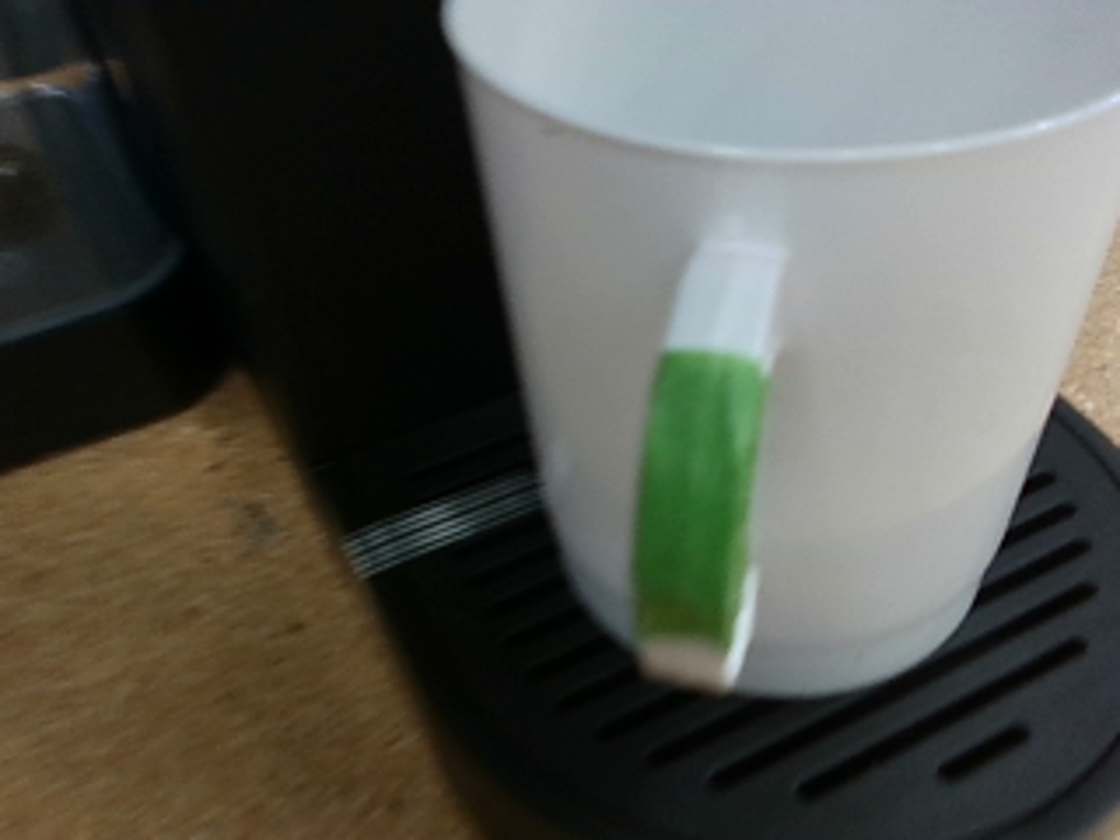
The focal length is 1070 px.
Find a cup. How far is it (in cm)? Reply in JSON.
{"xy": [803, 232], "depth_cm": 9.1}
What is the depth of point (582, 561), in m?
0.15
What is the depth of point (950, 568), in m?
0.14
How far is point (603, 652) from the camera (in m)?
0.15
